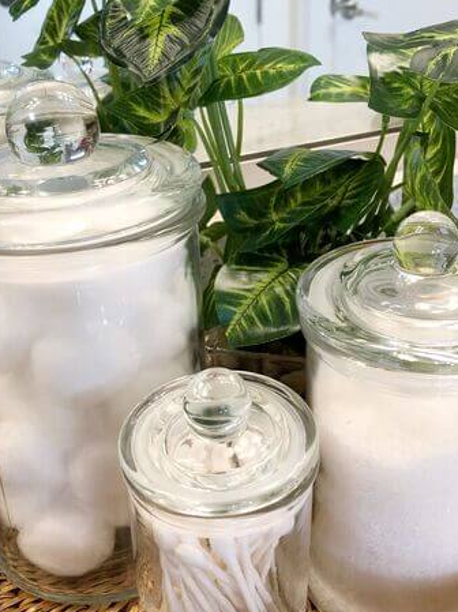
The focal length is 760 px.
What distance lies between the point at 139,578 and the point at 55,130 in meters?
0.21

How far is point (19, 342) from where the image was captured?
0.34 m

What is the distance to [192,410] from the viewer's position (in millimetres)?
298

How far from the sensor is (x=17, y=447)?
364mm

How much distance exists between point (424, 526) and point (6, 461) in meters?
0.20

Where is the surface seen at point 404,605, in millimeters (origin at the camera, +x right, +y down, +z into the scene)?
(83, 143, 361)

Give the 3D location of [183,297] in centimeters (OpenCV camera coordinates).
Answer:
(-2, 0, 38)

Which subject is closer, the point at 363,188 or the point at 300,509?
the point at 300,509

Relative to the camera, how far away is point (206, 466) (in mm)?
297

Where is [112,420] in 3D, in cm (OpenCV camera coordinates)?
(-6, 5, 36)

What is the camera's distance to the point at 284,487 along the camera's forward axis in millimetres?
292

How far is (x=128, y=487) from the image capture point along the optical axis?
0.31m

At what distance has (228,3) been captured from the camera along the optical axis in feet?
1.20

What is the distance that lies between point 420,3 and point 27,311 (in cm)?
70

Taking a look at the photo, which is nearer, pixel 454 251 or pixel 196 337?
pixel 454 251

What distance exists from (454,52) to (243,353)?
221mm

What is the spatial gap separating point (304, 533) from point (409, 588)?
0.06m

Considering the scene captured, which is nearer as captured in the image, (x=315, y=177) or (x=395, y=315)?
(x=395, y=315)

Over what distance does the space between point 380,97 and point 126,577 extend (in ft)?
0.92

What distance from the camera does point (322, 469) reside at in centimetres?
36

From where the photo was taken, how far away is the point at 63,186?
34 centimetres
